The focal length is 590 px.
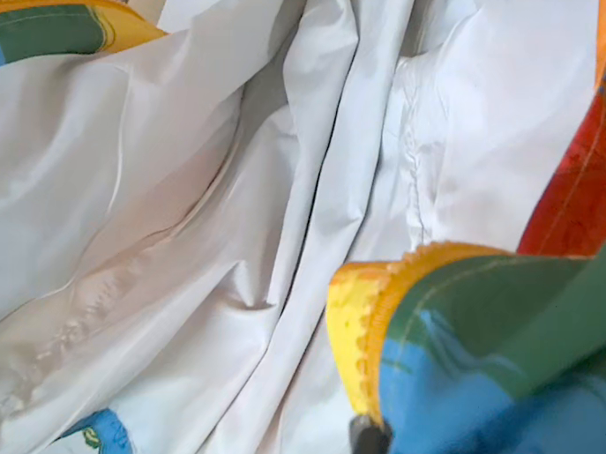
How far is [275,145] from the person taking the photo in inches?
13.58

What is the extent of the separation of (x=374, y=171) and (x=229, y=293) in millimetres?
102

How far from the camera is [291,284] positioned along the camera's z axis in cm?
32.6

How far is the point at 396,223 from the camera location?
0.911ft

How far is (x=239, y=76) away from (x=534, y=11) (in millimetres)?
173

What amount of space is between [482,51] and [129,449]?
277 mm

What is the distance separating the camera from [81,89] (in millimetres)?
295

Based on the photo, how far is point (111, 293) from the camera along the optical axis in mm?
331

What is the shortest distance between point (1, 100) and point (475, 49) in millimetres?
212

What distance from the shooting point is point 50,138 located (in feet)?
0.96

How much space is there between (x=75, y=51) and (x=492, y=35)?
0.662 feet

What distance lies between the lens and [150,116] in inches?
12.01

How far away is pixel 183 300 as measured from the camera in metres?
0.33

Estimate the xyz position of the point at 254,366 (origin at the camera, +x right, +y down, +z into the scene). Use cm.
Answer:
(-2.1, 6.4, 32.6)

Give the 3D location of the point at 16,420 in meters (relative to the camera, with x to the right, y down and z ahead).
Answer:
(-0.129, 0.080, 0.319)

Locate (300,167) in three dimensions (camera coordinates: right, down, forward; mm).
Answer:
(1, -32, 329)

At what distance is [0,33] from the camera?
0.937 ft

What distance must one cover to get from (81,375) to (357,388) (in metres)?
0.25
